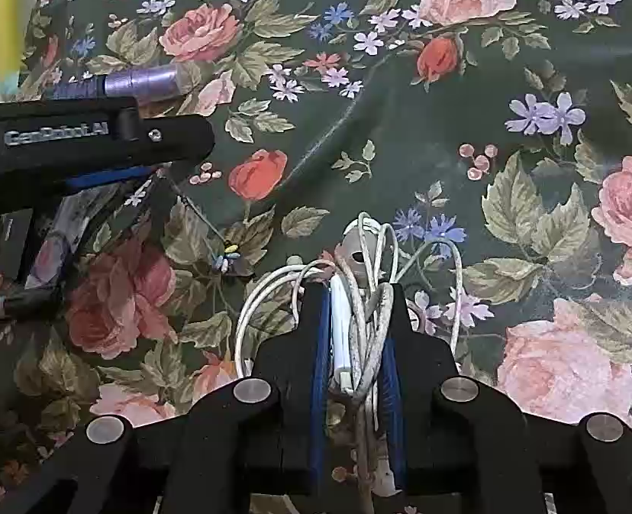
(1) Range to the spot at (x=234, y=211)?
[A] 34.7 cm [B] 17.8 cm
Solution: B
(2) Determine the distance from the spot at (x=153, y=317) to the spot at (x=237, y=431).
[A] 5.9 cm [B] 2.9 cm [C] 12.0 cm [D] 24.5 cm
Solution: C
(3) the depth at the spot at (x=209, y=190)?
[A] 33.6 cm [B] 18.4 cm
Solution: B
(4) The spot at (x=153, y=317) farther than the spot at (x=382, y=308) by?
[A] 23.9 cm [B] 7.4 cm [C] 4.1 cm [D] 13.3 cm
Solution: B
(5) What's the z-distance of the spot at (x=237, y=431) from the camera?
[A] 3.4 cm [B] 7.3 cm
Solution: B
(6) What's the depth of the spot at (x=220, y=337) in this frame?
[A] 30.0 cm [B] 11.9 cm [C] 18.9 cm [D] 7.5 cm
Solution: C
